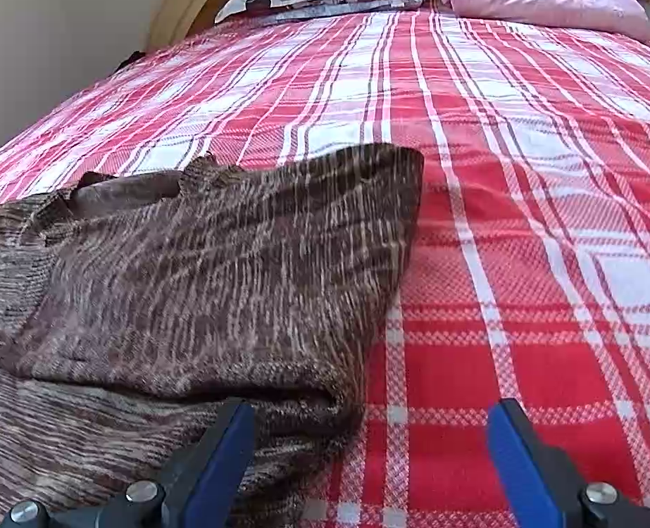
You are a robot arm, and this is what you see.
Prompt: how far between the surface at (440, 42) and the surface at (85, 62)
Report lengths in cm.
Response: Roughly 186.3 cm.

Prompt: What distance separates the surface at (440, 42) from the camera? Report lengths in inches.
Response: Around 25.2 in.

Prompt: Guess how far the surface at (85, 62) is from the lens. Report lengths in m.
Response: Approximately 1.735 m.

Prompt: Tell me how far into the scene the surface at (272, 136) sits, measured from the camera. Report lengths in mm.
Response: 365 mm.

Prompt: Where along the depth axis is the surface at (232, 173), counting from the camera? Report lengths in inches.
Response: It's 11.7 in away.

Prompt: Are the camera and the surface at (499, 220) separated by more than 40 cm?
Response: No.

